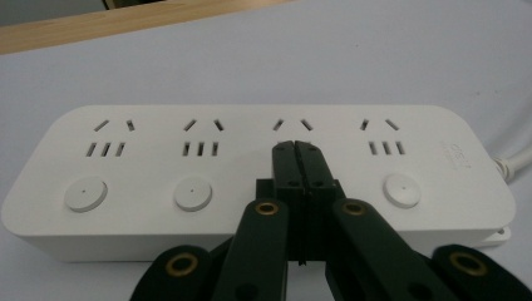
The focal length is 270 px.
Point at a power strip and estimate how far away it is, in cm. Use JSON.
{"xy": [133, 186], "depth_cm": 10.9}
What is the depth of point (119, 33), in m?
0.273
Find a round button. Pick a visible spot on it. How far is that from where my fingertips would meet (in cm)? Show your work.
Where the fingertips would meet: pixel (289, 168), depth ≈ 11.4 cm
Round button: pixel (402, 187), depth ≈ 10.9 cm
Forward = object depth − fingertip depth = 10.9 − 11.4 = -0.5 cm
Right of the fingertips ≈ 4.5 cm
Down from the fingertips ≈ 0.7 cm
Total distance = √(forward² + right² + down²) = √((-0.5)² + 4.5² + 0.7²) = 4.6 cm
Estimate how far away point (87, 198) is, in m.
0.103
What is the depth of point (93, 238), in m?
0.100
